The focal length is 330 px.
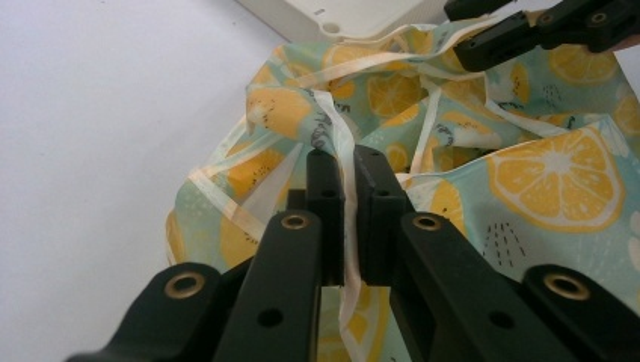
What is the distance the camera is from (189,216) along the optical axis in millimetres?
142

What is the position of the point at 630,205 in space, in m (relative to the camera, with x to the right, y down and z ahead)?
(0.111, 0.009, 0.117)

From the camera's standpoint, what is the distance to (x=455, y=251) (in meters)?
0.066

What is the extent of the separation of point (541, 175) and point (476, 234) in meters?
0.032

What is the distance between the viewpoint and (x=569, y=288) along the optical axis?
0.197ft

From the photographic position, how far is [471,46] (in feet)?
0.634

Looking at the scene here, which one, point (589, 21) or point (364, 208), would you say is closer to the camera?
point (364, 208)

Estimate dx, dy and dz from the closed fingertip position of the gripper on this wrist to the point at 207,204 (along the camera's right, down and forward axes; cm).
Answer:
(-5.4, 1.5, 3.5)

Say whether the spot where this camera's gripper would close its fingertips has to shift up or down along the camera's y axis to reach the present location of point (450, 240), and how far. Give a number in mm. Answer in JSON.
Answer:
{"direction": "down", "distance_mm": 17}

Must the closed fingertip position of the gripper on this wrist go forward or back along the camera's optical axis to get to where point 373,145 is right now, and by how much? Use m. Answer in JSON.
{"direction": "forward", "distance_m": 0.072}

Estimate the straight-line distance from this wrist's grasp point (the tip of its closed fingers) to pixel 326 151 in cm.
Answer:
0.9

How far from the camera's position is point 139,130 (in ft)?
0.671

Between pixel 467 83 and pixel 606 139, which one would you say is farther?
pixel 467 83

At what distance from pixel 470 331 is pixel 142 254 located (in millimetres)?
168

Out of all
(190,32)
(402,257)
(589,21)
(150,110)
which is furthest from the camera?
(190,32)

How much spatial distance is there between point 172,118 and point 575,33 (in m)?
0.232

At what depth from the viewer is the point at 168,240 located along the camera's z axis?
153 millimetres

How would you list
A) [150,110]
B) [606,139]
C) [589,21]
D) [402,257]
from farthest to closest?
[150,110]
[589,21]
[606,139]
[402,257]

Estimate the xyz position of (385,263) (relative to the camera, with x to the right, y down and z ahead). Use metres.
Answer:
(0.017, 0.022, 0.087)

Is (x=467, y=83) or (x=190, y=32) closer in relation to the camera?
(x=467, y=83)

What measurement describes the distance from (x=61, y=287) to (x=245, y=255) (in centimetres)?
9.9

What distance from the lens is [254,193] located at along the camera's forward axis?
19.4 centimetres

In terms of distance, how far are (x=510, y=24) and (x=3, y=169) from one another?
0.953ft

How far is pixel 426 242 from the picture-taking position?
0.069 meters

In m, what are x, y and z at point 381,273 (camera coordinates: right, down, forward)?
(0.016, 0.025, 0.088)

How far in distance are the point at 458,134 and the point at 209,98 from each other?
16.2cm

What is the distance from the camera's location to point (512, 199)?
11.9 centimetres
